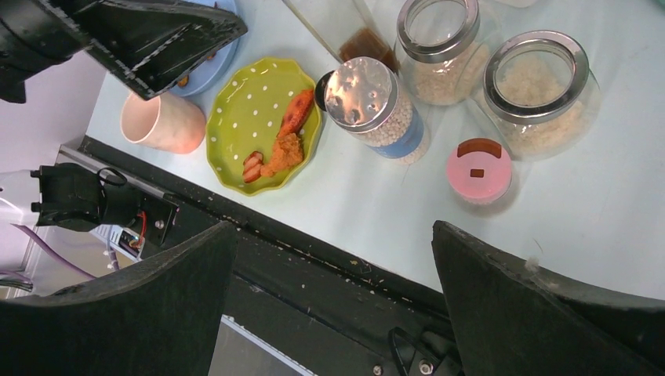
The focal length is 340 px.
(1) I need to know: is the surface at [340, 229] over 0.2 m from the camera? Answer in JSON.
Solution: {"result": true}
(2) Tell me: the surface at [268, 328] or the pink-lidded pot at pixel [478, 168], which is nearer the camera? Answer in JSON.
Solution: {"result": "pink-lidded pot at pixel [478, 168]"}
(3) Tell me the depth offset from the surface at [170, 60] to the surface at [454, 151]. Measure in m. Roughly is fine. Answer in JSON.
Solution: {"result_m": 0.04}
